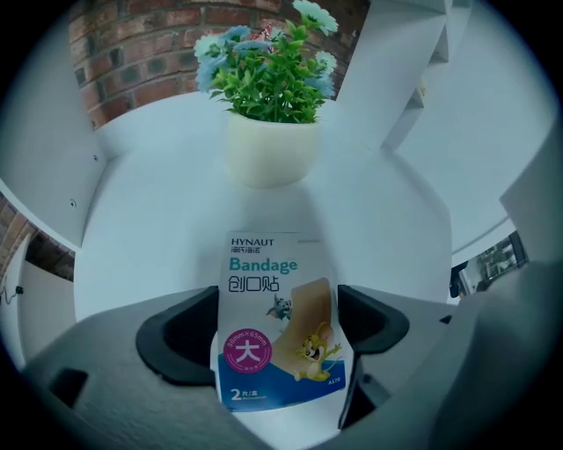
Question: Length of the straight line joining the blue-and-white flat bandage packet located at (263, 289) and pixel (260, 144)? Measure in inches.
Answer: 5 inches.

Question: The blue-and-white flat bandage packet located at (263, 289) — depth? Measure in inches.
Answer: 4 inches.

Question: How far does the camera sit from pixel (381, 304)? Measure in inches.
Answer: 2 inches.

